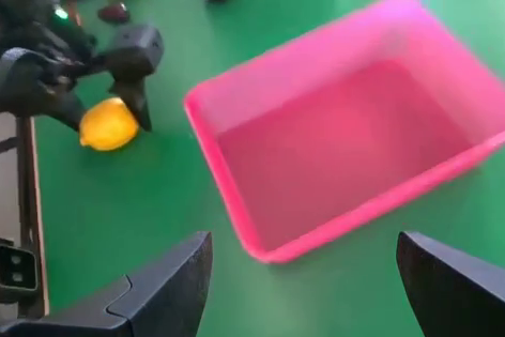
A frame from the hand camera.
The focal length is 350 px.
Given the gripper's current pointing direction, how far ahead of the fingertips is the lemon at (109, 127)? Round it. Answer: about 11 inches
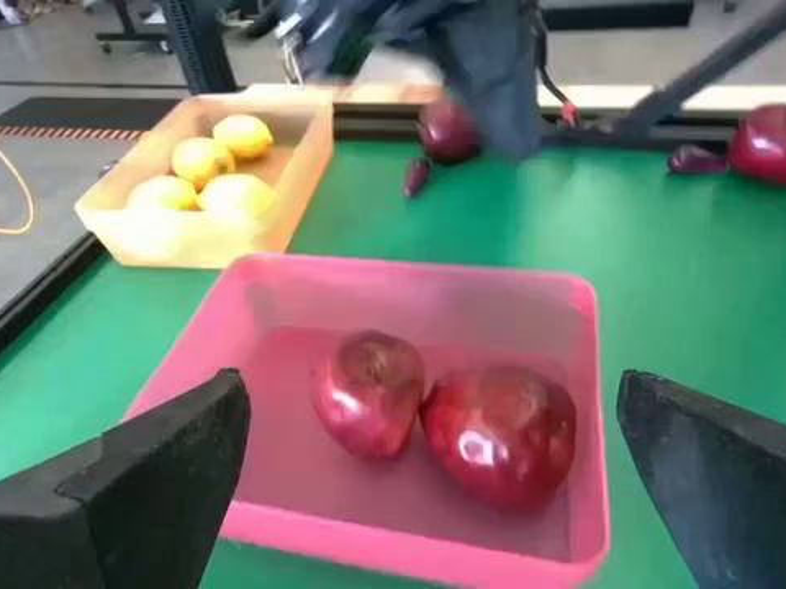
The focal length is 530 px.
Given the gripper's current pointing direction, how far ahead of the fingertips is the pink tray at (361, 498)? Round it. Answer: about 6 inches
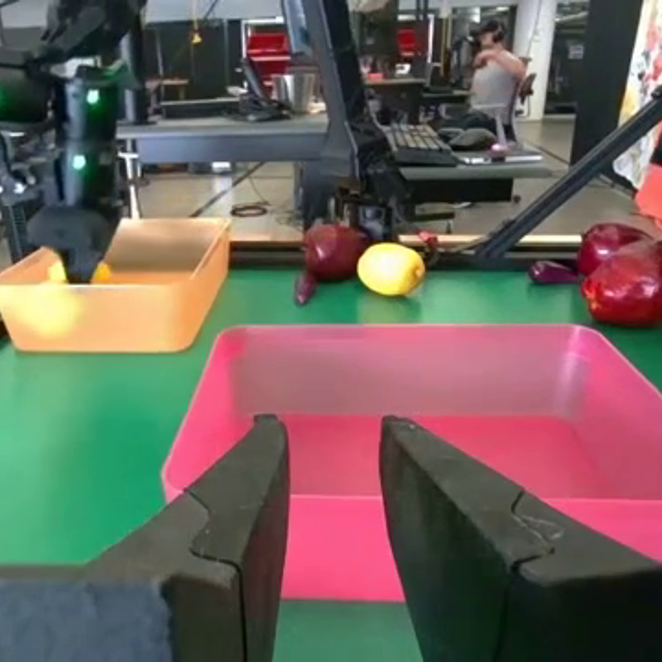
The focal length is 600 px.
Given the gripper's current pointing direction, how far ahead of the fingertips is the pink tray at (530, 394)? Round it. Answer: about 11 inches
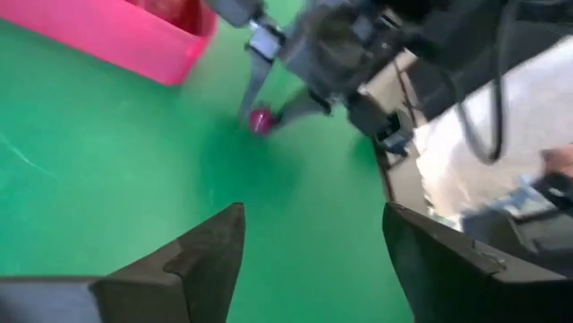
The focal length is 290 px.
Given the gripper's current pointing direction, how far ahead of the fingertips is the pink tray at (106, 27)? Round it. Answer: about 6 inches
